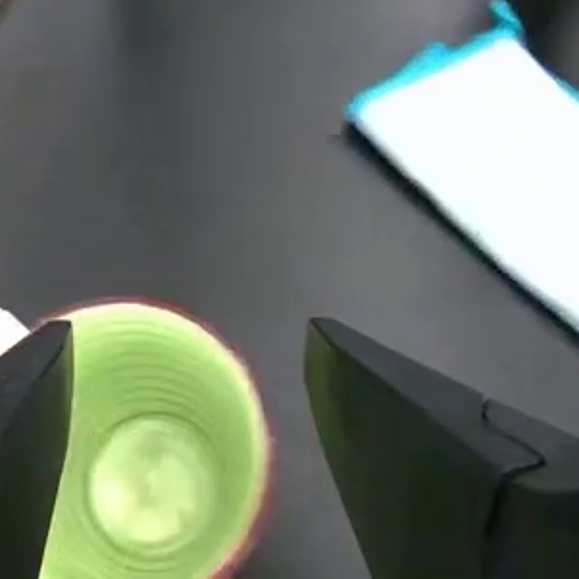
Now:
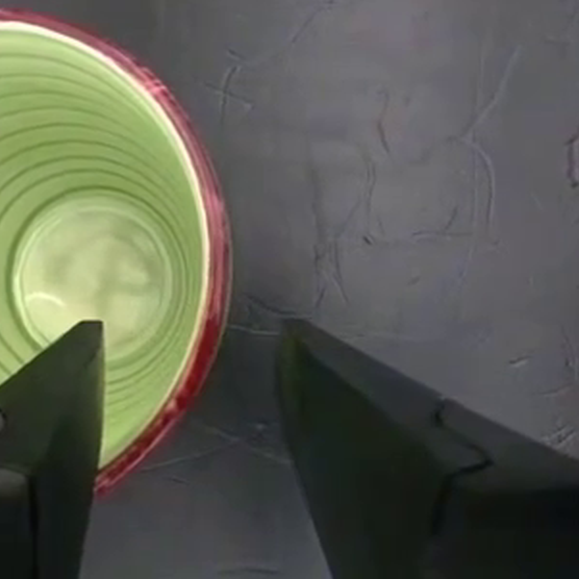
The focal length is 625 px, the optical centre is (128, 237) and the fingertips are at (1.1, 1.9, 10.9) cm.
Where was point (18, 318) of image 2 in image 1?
[91, 510]
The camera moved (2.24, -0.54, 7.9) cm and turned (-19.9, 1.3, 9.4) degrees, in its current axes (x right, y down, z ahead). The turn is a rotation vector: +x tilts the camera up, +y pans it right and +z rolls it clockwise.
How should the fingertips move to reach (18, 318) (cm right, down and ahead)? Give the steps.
Same point in image 1: (91, 510)
Lens distortion: small
Corrected for the turn = (91, 510) rotated by (19.9, -1.3, -9.4) degrees = (105, 282)
Shift in x = 105 - 18 = 87 px
Pixels from centre = 105 - 128 = -23 px
Depth = (focal length × move right - pixels from centre × move ahead) / shift = (625 × 2.24 - (-23) × 7.9) / 87 = (1400 - (-181.7)) / 87 = 1581.7 / 87 = 18.2 cm
Right of the camera = (x - centre x) × depth / focal length = (18 - 128) × 18.2 / 625 = -3.2 cm
Down from the camera = (y - centre y) × depth / focal length = (318 - 237) × 18.2 / 625 = 2.4 cm
Offset = (right, down, depth) - fingertips = (-3.2, 2.4, 18.2) - (1.1, 1.9, 10.9) = (-4.3, 0.5, 7.3) cm
Between the fingers? no
